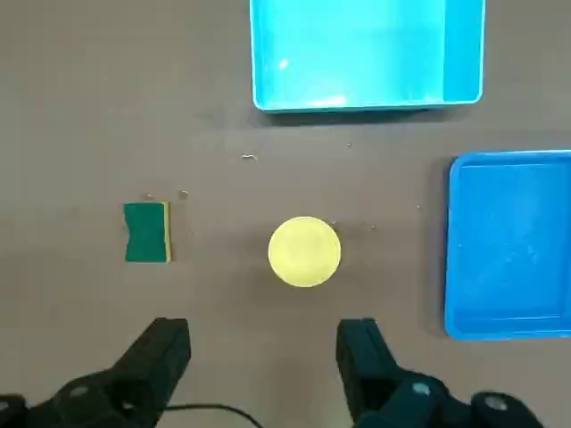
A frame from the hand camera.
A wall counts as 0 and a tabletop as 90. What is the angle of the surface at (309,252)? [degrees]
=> 81 degrees
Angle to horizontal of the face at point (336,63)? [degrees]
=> 0 degrees
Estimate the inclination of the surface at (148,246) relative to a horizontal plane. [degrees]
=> 1 degree
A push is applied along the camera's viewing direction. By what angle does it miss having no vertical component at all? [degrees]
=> 82 degrees
